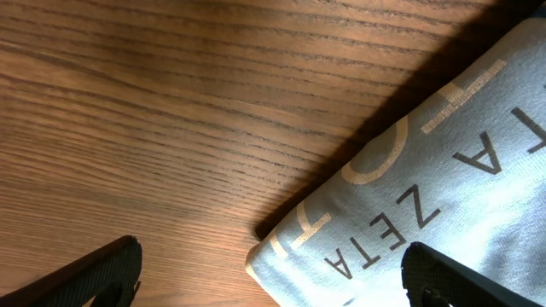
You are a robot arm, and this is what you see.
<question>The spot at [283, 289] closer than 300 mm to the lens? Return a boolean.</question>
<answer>true</answer>
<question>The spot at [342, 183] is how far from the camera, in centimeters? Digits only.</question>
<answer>14.1</answer>
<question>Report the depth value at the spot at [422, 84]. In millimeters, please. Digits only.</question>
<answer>124</answer>
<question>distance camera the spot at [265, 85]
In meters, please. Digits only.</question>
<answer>0.123</answer>
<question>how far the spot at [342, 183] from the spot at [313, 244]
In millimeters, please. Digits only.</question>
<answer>37</answer>
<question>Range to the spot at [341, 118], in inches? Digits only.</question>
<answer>5.2</answer>
